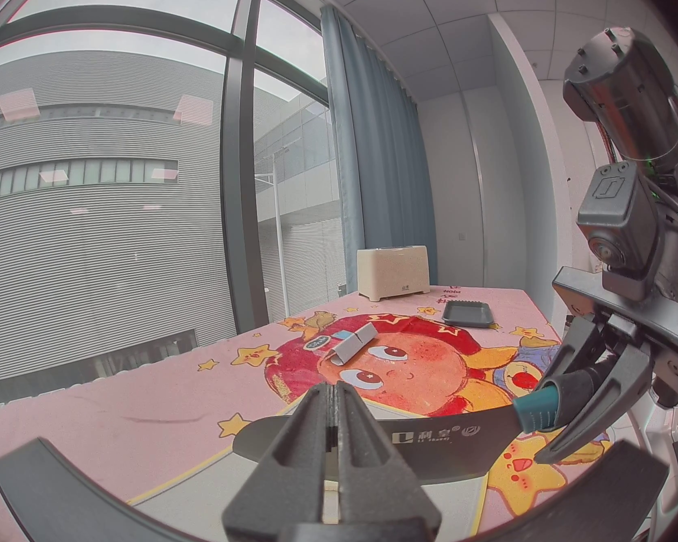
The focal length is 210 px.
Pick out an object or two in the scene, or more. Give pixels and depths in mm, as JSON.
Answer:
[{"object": "boxy beige toaster", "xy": [393, 272], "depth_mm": 660}]

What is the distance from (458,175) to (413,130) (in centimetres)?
77.2

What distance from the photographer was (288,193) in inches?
41.97

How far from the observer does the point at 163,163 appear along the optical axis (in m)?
0.582

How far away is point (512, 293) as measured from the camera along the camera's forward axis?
22.54 inches

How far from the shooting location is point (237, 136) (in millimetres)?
684

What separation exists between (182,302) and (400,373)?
796 millimetres

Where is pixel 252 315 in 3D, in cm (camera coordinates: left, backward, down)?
(32.6, -75.1, 17.0)

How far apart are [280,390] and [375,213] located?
107.5cm

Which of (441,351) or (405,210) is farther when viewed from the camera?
(405,210)

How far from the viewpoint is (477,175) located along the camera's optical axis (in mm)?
2171

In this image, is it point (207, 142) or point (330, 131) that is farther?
point (330, 131)

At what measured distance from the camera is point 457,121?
2168 mm

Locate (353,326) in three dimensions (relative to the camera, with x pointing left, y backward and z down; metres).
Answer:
(-0.032, -0.454, 0.121)

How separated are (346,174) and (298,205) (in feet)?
1.014

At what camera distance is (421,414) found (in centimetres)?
18.3

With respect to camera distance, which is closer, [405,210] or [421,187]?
[405,210]

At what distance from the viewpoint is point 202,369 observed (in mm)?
274
